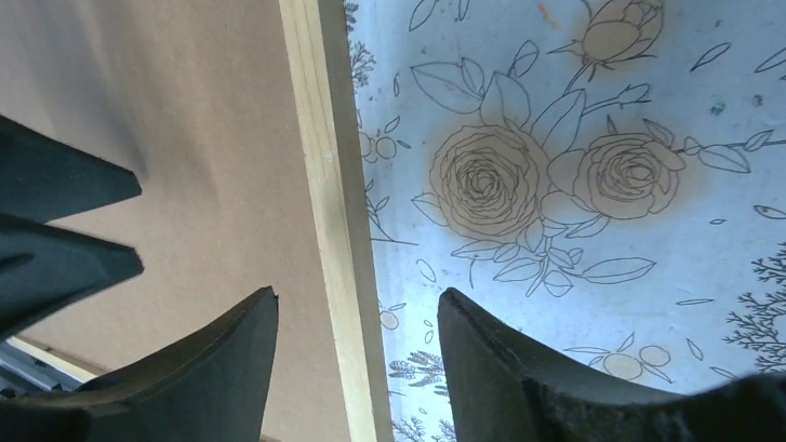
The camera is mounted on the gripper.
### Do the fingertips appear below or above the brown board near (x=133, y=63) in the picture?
In the picture, the fingertips are below the brown board near (x=133, y=63).

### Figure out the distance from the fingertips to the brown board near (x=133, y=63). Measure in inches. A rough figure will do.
Something like 6 inches.

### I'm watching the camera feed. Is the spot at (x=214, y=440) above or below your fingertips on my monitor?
In the 2D image, the spot at (x=214, y=440) is below the fingertips.

